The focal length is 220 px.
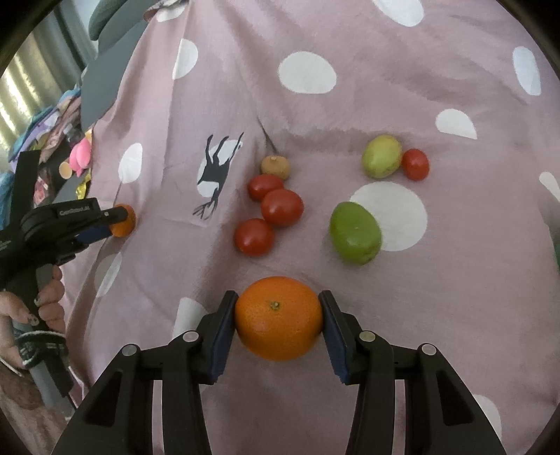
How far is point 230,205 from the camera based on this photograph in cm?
15.9

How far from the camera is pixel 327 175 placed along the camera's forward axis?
0.610 feet

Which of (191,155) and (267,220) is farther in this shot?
(191,155)

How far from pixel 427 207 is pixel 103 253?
0.366 m

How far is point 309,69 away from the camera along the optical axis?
0.609 ft

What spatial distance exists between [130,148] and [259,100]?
0.836 feet

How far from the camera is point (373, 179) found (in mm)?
171

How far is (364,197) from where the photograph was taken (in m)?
0.166

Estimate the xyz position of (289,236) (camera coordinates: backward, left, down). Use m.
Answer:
(-0.166, -0.008, -0.003)

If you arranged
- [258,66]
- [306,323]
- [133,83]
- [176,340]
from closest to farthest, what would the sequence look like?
[176,340]
[306,323]
[258,66]
[133,83]

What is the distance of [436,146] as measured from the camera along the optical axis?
0.152m

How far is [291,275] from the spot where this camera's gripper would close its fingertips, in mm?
25

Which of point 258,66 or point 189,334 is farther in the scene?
point 258,66

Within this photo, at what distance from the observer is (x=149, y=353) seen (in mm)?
65

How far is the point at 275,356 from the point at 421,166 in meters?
0.180

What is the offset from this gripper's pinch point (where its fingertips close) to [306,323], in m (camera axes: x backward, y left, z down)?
(0.038, -0.011, 0.001)

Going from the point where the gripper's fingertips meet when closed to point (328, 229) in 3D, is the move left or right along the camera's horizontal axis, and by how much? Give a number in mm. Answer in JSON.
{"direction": "right", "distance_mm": 36}

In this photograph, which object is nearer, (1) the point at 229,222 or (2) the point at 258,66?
(1) the point at 229,222

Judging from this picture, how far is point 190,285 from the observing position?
0.131 meters

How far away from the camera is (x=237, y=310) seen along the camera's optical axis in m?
0.098

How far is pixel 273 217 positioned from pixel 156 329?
13.9 cm

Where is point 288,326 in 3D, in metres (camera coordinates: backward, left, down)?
(-0.089, -0.004, 0.037)

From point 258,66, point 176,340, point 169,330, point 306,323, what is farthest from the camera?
point 258,66

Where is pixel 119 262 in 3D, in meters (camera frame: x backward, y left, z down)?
(-0.220, 0.203, 0.029)

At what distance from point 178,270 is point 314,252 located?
12.1 centimetres

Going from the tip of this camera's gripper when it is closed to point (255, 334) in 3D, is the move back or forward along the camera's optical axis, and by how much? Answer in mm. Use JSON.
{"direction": "back", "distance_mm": 39}
